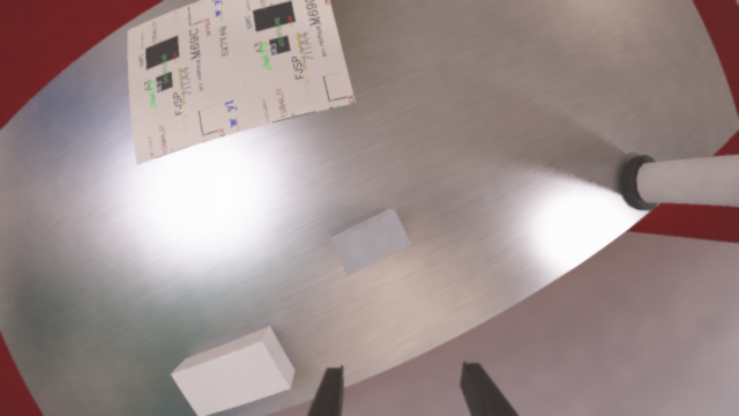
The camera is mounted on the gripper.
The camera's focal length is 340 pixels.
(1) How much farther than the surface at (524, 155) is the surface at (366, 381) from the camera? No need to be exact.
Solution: Approximately 60 centimetres.
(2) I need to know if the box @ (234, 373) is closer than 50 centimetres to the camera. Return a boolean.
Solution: True
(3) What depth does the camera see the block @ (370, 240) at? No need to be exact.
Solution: Approximately 36 centimetres.
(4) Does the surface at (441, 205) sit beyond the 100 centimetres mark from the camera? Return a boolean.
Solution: False
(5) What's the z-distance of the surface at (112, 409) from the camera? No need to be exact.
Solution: Approximately 38 centimetres.
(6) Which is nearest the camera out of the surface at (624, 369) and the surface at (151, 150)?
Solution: The surface at (151, 150).
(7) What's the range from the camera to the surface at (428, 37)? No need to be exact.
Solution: Approximately 41 centimetres.
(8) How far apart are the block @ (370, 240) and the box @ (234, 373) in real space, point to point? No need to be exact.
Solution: Approximately 22 centimetres.
